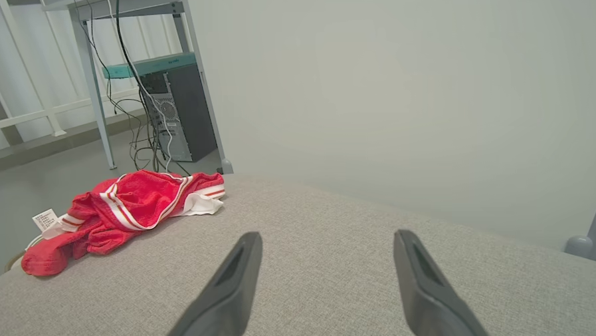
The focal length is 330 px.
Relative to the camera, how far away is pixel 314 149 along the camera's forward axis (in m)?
0.866

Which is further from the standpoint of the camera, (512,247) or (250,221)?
(250,221)

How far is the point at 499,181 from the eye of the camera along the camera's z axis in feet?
1.974

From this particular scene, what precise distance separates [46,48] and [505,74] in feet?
9.238

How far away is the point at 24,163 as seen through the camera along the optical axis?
223.8cm

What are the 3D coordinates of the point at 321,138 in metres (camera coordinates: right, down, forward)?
(0.060, -0.072, 0.841)

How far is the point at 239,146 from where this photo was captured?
41.61 inches

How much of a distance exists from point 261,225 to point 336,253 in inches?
4.85

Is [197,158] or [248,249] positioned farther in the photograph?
[197,158]

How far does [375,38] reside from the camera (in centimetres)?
67.1

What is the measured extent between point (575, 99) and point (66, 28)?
290.4 cm

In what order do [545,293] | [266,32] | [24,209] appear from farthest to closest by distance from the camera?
1. [24,209]
2. [266,32]
3. [545,293]

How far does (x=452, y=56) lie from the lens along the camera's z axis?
59.0 centimetres

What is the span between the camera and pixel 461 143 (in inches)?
24.66

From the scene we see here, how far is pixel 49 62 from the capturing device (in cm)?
241.0

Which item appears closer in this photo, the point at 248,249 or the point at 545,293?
the point at 248,249

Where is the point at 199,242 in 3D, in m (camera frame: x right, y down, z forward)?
(-0.125, 0.095, 0.419)

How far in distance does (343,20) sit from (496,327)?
0.629m

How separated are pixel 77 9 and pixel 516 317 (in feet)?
5.458

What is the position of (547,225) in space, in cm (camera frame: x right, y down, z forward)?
(47.1, 10.5, 57.2)

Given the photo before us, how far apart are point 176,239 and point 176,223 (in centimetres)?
5.0

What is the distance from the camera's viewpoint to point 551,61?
0.498 m

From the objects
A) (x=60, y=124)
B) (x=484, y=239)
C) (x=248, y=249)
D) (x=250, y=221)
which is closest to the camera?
(x=248, y=249)
